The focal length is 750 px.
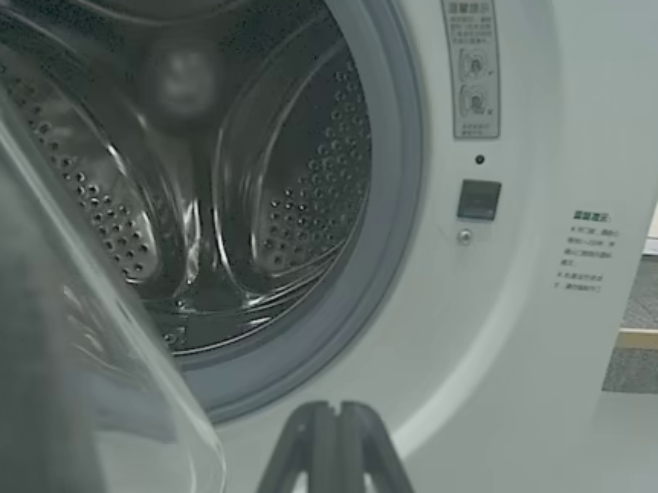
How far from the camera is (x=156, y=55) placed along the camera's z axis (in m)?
0.710

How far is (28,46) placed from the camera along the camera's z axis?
69.9 centimetres

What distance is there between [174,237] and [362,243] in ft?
1.351

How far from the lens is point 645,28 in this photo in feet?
1.216

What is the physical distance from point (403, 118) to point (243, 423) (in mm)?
205

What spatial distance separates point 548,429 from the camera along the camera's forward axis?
452 mm

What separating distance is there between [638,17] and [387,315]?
0.201m

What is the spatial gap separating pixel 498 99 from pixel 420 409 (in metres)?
0.188

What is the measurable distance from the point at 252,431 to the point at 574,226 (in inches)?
8.76

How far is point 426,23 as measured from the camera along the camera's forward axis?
0.382 m

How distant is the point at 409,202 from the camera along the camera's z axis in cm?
41.1

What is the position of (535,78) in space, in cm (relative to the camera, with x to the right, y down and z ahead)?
(10.2, -8.3, 38.8)

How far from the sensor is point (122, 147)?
29.67 inches

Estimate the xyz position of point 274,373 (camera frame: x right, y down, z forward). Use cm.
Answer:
(-3.4, 7.6, 44.9)

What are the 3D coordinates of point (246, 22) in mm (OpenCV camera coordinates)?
(-72, -193, 687)

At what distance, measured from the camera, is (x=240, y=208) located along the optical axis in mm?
784

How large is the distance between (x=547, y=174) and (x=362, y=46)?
116mm

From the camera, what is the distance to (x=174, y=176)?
769 millimetres
